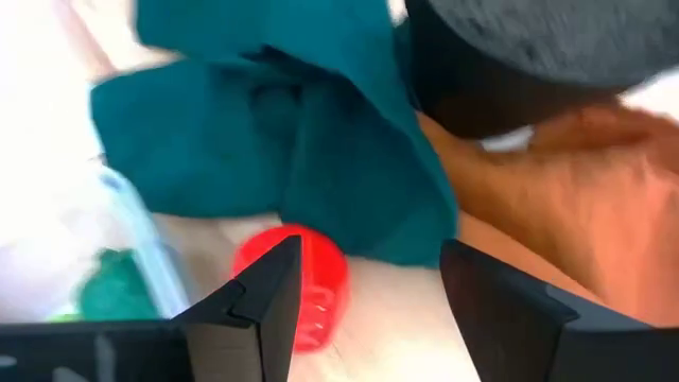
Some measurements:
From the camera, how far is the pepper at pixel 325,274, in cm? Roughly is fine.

15 cm from the camera.

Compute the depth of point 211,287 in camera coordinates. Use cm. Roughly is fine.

19 cm or so.

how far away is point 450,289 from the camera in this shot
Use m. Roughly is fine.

Roughly 0.10 m from the viewpoint.

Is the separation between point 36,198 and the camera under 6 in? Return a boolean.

False

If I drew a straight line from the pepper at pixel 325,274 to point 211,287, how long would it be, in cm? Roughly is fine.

I get 8 cm.

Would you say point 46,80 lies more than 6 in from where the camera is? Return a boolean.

True

